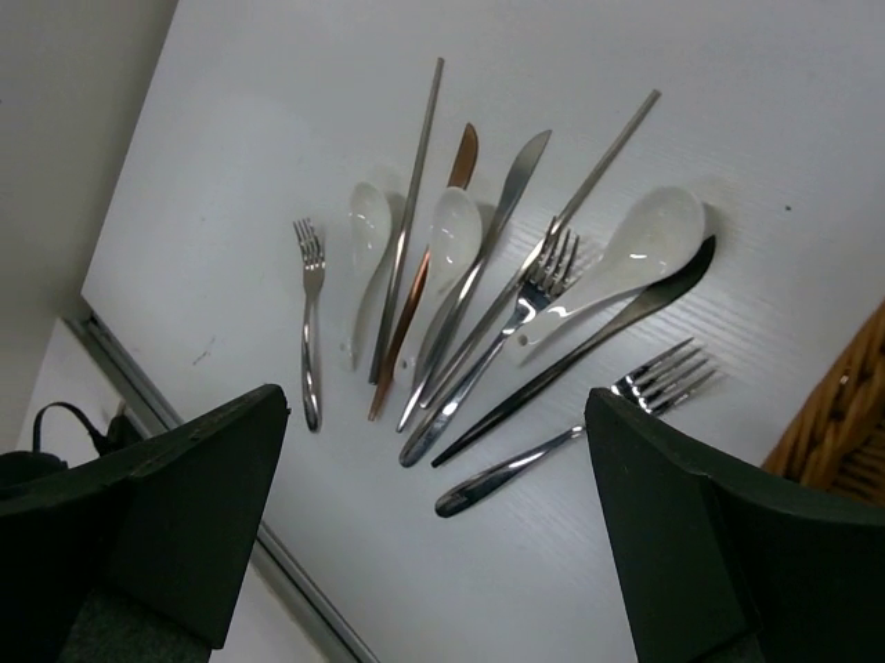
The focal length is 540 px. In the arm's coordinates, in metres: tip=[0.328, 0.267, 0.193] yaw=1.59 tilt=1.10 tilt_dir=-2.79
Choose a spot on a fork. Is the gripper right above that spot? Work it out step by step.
Fork: pixel (658, 386)
Spot straight below the gripper: (619, 399)
Error right in the picture ~ 0.021 m
Error up in the picture ~ 0.008 m
Picture right, in the arm's axes = (cos(yaw), sin(yaw)) = (cos(1.59), sin(1.59)) = (-0.019, 1.000)
Picture up, in the arm's axes = (-sin(yaw), cos(yaw)) = (-1.000, -0.019)
Move = error right * picture right + error up * picture up = 0.021 * (-0.019, 1.000) + 0.008 * (-1.000, -0.019) = (-0.008, 0.021) m
Target = tip + move = (0.328, 0.267) + (-0.008, 0.021) = (0.320, 0.288) m
Distance to move = sqrt((-0.008)**2 + 0.021**2) = 0.022 m
Lined up (within 0.02 m)? 0.022 >= 0.02, so no
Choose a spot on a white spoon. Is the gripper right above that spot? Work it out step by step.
White spoon: pixel (658, 235)
Spot straight below the gripper: (619, 399)
Error right in the picture ~ 0.028 m
Error up in the picture ~ 0.082 m
Picture right, in the arm's axes = (cos(yaw), sin(yaw)) = (cos(1.59), sin(1.59)) = (-0.019, 1.000)
Picture up, in the arm's axes = (-sin(yaw), cos(yaw)) = (-1.000, -0.019)
Move = error right * picture right + error up * picture up = 0.028 * (-0.019, 1.000) + 0.082 * (-1.000, -0.019) = (-0.083, 0.026) m
Target = tip + move = (0.328, 0.267) + (-0.083, 0.026) = (0.245, 0.293) m
Distance to move = sqrt((-0.083)**2 + 0.026**2) = 0.087 m
Lined up (within 0.02 m)? 0.087 >= 0.02, so no
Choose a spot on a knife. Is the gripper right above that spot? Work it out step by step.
Knife: pixel (658, 296)
Spot straight below the gripper: (619, 399)
Error right in the picture ~ 0.024 m
Error up in the picture ~ 0.054 m
Picture right, in the arm's axes = (cos(yaw), sin(yaw)) = (cos(1.59), sin(1.59)) = (-0.019, 1.000)
Picture up, in the arm's axes = (-sin(yaw), cos(yaw)) = (-1.000, -0.019)
Move = error right * picture right + error up * picture up = 0.024 * (-0.019, 1.000) + 0.054 * (-1.000, -0.019) = (-0.054, 0.023) m
Target = tip + move = (0.328, 0.267) + (-0.054, 0.023) = (0.274, 0.290) m
Distance to move = sqrt((-0.054)**2 + 0.023**2) = 0.059 m
Lined up (within 0.02 m)? 0.059 >= 0.02, so no
